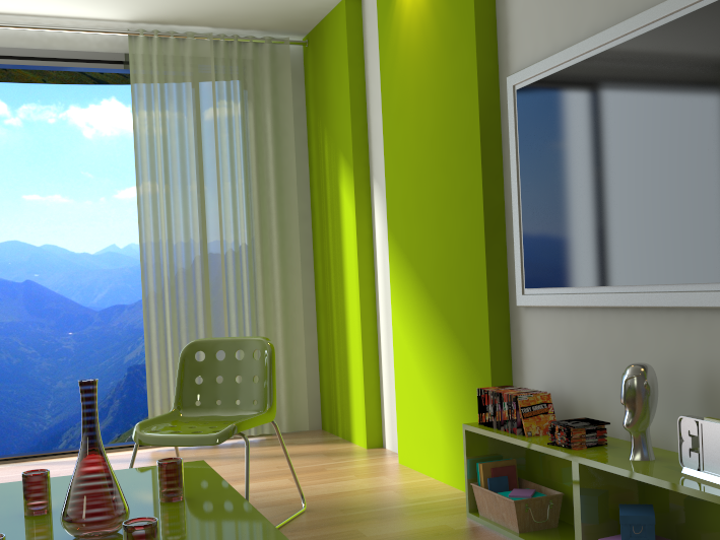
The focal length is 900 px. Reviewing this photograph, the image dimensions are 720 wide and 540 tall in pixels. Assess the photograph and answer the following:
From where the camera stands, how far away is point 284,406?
5851mm

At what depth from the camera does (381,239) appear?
5.18 meters

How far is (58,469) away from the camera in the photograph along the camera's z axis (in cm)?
513

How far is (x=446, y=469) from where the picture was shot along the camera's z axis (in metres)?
4.20

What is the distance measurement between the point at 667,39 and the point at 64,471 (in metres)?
3.93

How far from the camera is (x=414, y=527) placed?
3480 millimetres

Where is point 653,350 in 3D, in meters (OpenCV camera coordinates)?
(0.96, 0.26, 2.89)

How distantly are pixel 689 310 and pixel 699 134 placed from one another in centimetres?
53

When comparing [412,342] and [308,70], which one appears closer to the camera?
[412,342]

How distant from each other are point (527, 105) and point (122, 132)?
29.6 feet

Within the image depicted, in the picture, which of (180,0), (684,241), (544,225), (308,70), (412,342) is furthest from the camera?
(308,70)

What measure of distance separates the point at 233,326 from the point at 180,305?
0.36 metres

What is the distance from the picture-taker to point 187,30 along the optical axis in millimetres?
5852

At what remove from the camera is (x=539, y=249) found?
11.4 feet

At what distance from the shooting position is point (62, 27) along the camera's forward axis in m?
5.49

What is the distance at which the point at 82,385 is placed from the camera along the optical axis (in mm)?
2294

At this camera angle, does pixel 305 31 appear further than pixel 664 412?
Yes

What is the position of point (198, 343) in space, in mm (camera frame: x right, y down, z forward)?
(-710, 325, 3983)

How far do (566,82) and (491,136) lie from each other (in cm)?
56

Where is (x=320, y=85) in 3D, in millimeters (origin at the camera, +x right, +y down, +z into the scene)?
(-250, -1172, 5804)

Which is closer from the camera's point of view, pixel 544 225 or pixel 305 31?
pixel 544 225

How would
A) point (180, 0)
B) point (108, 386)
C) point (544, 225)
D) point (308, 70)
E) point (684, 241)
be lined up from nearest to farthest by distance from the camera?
point (684, 241), point (544, 225), point (180, 0), point (308, 70), point (108, 386)

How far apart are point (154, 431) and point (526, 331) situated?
5.11 feet
